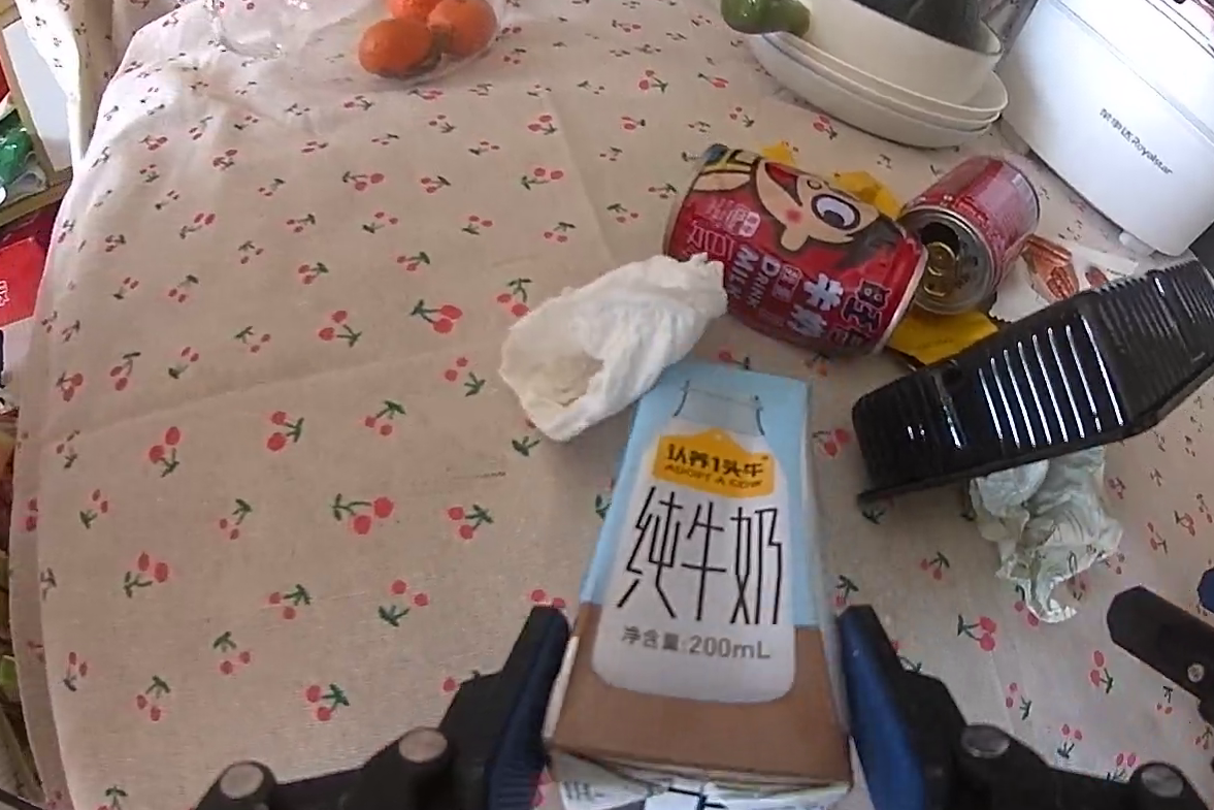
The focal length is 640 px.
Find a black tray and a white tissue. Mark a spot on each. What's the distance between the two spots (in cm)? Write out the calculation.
Black tray: pixel (1090, 371), depth ≈ 12.1 cm
White tissue: pixel (592, 348), depth ≈ 16.9 cm
Gap in the image plane ≈ 11.7 cm
Depth gap = 16.9 - 12.1 = 4.8 cm
Distance = √(gap in the image plane² + depth gap²) = √(11.7² + 4.8²) = 12.6 cm
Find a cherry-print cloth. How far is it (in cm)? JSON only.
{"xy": [294, 511], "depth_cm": 15.8}
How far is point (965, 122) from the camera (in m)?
0.298
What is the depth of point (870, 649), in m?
0.101
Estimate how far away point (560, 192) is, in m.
0.242
